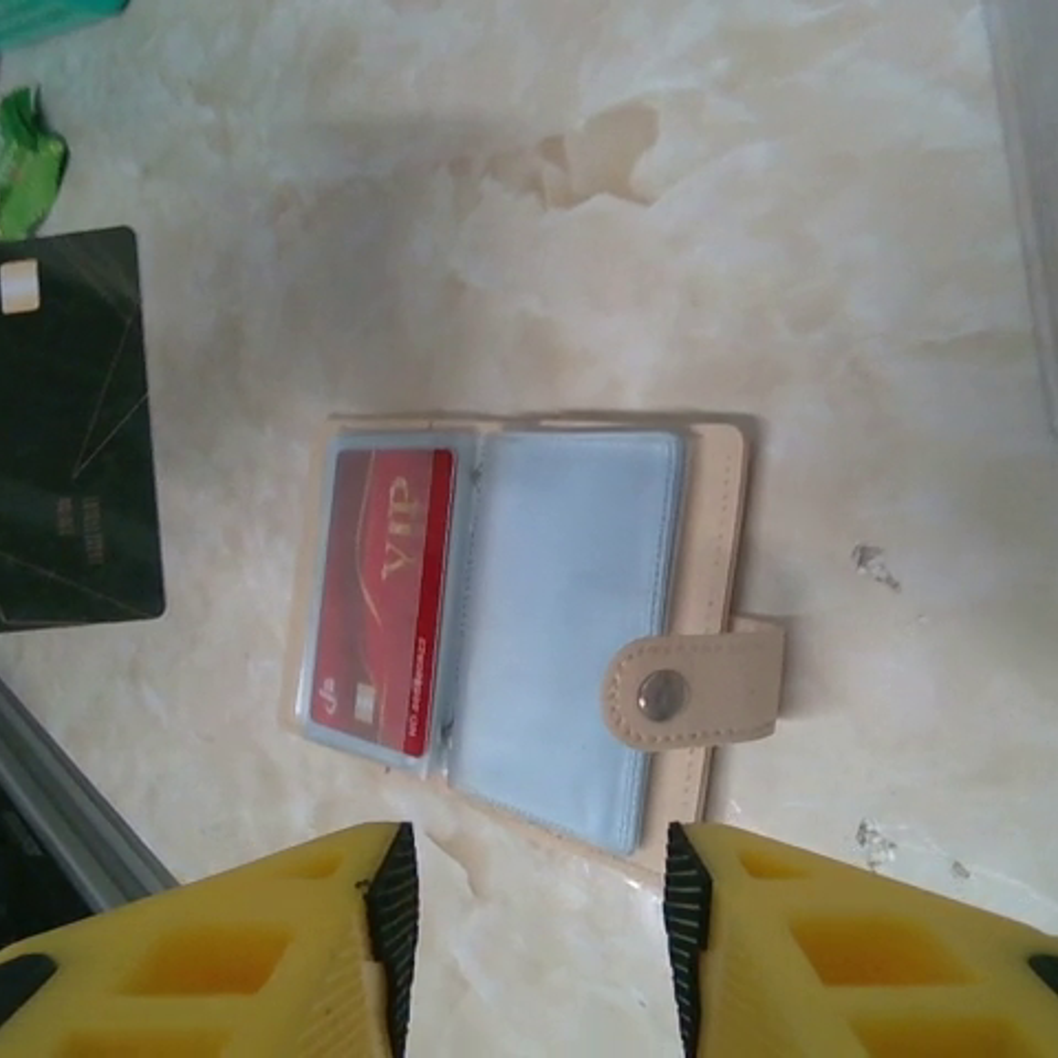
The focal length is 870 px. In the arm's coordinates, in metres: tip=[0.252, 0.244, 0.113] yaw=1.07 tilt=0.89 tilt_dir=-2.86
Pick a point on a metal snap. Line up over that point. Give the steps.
Metal snap: at (668, 693)
Spot straight below the gripper: (882, 770)
Error right in the image ≈ -0.029 m
Error up in the image ≈ 0.015 m
Image right, in the arm's axes = (cos(yaw), sin(yaw)) = (cos(1.07), sin(1.07)) = (0.480, 0.877)
Image up, in the arm's axes = (-sin(yaw), cos(yaw)) = (-0.877, 0.480)
Move = error right × image right + error up × image up = -0.029 × (0.480, 0.877) + 0.015 × (-0.877, 0.480) = (-0.027, -0.018) m
Goal = tip + move = (0.252, 0.244) + (-0.027, -0.018) = (0.225, 0.226) m
Length of the move = √((-0.027)² + (-0.018)²) = 0.032 m
Lined up to begin with (within 0.02 m)? 0.032 ≥ 0.02, so no
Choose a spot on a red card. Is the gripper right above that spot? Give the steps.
Red card: at (384, 596)
Spot straight below the gripper: (882, 770)
Error right in the image ≈ -0.137 m
Error up in the image ≈ 0.040 m
Image right, in the arm's axes = (cos(yaw), sin(yaw)) = (cos(1.07), sin(1.07)) = (0.480, 0.877)
Image up, in the arm's axes = (-sin(yaw), cos(yaw)) = (-0.877, 0.480)
Move = error right × image right + error up × image up = -0.137 × (0.480, 0.877) + 0.040 × (-0.877, 0.480) = (-0.101, -0.101) m
Goal = tip + move = (0.252, 0.244) + (-0.101, -0.101) = (0.151, 0.143) m
Length of the move = √((-0.101)² + (-0.101)²) = 0.143 m
Lined up (within 0.02 m)? 0.143 ≥ 0.02, so no
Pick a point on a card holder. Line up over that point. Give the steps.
Card holder: at (516, 627)
Spot straight below the gripper: (882, 770)
Error right in the image ≈ -0.088 m
Error up in the image ≈ 0.030 m
Image right, in the arm's axes = (cos(yaw), sin(yaw)) = (cos(1.07), sin(1.07)) = (0.480, 0.877)
Image up, in the arm's axes = (-sin(yaw), cos(yaw)) = (-0.877, 0.480)
Move = error right × image right + error up × image up = -0.088 × (0.480, 0.877) + 0.030 × (-0.877, 0.480) = (-0.069, -0.063) m
Goal = tip + move = (0.252, 0.244) + (-0.069, -0.063) = (0.183, 0.181) m
Length of the move = √((-0.069)² + (-0.063)²) = 0.093 m
Lined up to begin with (within 0.02 m)? 0.093 ≥ 0.02, so no
